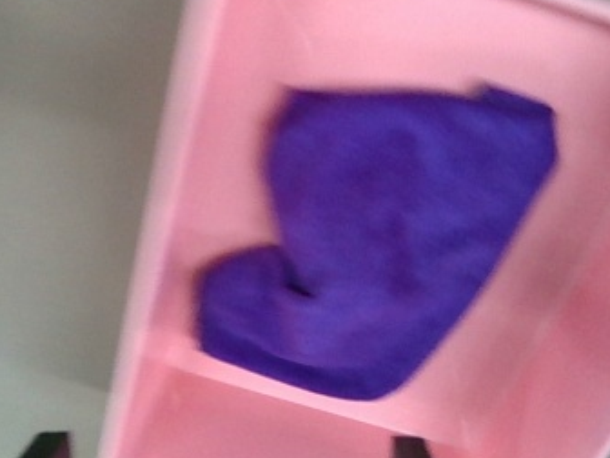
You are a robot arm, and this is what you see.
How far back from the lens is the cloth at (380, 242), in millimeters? Roughly 374 millimeters.
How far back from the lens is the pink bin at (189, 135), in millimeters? Roughly 298 millimeters.
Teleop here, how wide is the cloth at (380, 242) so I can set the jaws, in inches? Roughly 5.5 inches.
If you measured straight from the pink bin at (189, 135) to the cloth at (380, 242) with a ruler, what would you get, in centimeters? Roughly 12.8 centimeters.
